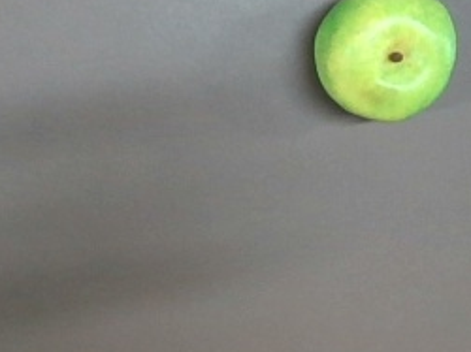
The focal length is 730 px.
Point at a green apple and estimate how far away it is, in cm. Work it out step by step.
Location: (385, 40)
Edges: (336, 101), (438, 0)
Size in pixels = √((438 - 336)² + (101 - 0)²) = 144 px
Real size ≈ 8.0 cm
Depth = focal length · real size / size in pixels = 730 · 8.0 / 144 = 40.6 cm
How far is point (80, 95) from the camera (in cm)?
46.6
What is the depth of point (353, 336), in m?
0.524
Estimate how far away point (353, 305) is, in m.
0.518
